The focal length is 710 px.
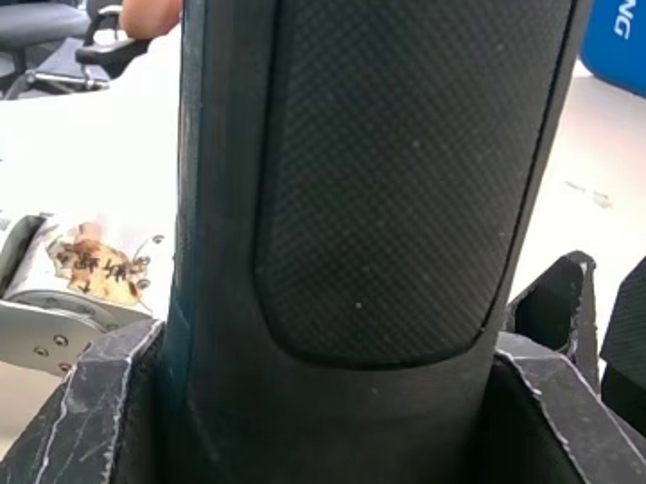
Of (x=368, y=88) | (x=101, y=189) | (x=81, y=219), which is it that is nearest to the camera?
(x=368, y=88)

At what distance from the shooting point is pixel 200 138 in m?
0.060

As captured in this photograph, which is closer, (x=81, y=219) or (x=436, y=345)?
(x=436, y=345)

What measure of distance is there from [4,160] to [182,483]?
0.509 meters

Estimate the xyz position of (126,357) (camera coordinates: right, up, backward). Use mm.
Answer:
(-22, -13, -77)

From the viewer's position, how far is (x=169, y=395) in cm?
7.2

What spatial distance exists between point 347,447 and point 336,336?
0.49 inches

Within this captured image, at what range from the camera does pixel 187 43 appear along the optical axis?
0.197 feet

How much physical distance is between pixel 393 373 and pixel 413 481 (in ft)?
0.049

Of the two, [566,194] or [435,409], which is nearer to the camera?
[435,409]

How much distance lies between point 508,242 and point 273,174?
0.073 ft

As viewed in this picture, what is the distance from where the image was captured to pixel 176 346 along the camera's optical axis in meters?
0.069

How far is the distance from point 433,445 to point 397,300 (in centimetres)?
1.9

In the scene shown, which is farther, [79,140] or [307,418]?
[79,140]

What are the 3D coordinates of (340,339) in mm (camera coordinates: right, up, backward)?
(1, -8, -62)

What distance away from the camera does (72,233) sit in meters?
0.253

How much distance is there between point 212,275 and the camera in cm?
6.2

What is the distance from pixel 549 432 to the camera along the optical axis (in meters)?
0.067

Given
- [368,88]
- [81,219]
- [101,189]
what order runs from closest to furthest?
1. [368,88]
2. [81,219]
3. [101,189]

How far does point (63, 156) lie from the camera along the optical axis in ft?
1.742

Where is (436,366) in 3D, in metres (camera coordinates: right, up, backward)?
(0.010, -0.011, -0.066)

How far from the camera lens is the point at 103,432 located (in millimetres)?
63
